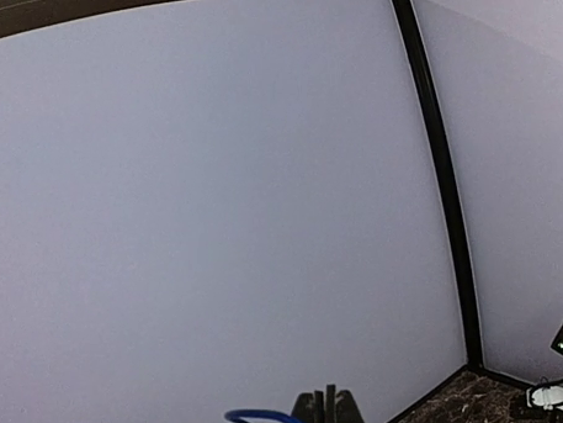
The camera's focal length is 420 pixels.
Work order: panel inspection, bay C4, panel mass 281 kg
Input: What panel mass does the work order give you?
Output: 281 kg
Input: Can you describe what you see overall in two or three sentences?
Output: Most of the view is a plain, pale grey-blue panel, with a black post on the right where it meets a second pale panel. A dark brown, mottled surface shows in the lower right corner, with a partly visible white and black object at the edge. The tips of my dark gripper and a curved blue cable-like piece are at the bottom.
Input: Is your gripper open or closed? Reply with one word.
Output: Closed
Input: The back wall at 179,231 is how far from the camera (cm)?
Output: 66.9 centimeters.
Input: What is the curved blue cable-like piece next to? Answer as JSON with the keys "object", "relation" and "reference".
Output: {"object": "curved blue cable-like piece", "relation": "next to", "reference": "gripper"}
